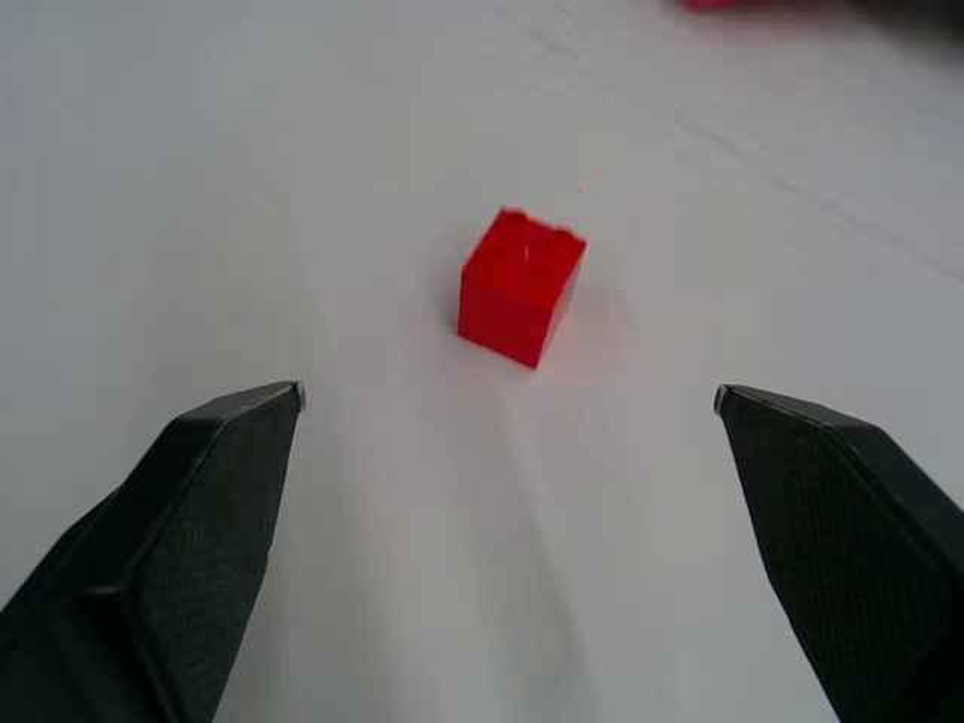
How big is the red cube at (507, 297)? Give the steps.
Actual span ≈ 4.7 cm
Edge pixels: (486, 347), (541, 221)
Span in pixels = √((541 - 486)² + (347 - 221)²) = 137 px
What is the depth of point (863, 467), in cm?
6.6
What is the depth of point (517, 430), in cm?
19.7
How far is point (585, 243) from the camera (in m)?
0.192
